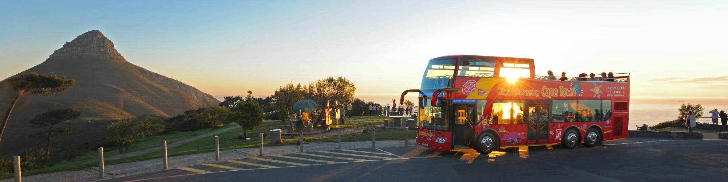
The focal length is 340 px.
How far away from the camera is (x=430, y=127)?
13.0 m

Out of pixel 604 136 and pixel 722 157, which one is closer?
pixel 722 157

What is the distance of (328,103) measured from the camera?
27172 mm

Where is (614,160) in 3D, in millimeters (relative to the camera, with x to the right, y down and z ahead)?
(8644, 2398, 11617)

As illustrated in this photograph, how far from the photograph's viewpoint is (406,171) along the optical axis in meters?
9.95

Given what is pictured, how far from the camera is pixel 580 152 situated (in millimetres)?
13359

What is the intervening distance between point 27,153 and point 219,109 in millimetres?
19229

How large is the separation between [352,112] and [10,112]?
34.8m

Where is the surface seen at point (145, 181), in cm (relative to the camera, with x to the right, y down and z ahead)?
(-571, 237, 880)

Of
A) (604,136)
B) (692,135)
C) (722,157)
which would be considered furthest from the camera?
(692,135)

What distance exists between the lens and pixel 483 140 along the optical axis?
41.1 ft

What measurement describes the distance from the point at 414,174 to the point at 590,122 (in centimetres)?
989

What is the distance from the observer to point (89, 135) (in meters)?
47.0

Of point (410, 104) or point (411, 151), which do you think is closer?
point (411, 151)

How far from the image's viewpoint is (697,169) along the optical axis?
33.0ft

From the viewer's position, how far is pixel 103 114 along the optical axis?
2985 inches

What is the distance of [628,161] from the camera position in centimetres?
1145

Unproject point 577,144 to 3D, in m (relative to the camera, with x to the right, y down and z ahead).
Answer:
(9.82, 2.44, 15.46)

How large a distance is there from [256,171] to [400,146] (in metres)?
7.32

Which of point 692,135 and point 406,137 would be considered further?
point 692,135

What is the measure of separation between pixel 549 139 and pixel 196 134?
1231 inches

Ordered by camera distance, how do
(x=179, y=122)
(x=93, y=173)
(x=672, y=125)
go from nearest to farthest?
(x=93, y=173), (x=672, y=125), (x=179, y=122)

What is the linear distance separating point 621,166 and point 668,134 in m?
12.4
